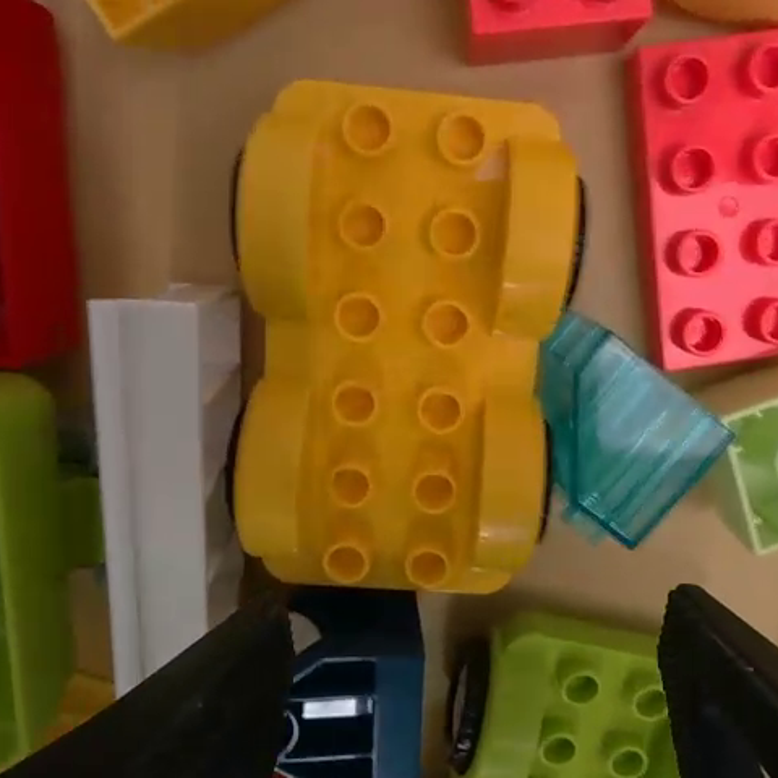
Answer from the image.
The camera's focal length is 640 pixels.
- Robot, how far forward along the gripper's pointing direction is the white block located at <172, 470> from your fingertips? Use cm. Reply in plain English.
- To be level with the white block located at <172, 470>, the gripper must still advance 1.9cm.
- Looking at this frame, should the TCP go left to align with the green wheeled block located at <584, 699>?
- no
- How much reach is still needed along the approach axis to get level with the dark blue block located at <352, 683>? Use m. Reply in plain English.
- Depth-wise, along the approach, the dark blue block located at <352, 683> lies in front of the fingers by 0.016m.
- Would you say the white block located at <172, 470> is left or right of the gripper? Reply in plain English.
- In this image, the white block located at <172, 470> sits on the gripper's left.
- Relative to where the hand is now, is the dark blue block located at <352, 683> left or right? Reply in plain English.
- In this image, the dark blue block located at <352, 683> sits on the gripper's left.
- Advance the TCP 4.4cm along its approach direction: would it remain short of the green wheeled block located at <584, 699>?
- no
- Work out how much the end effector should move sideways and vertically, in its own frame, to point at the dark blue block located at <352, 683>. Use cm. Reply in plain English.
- Aligning the claw with the dark blue block located at <352, 683> in the gripper's own frame takes 2.5cm left and 3.3cm down.
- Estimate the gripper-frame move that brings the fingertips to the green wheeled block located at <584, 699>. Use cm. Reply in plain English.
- The TCP reaches the green wheeled block located at <584, 699> after a tool-frame translation of 2.3cm right, 4.8cm down and 2.5cm forward.
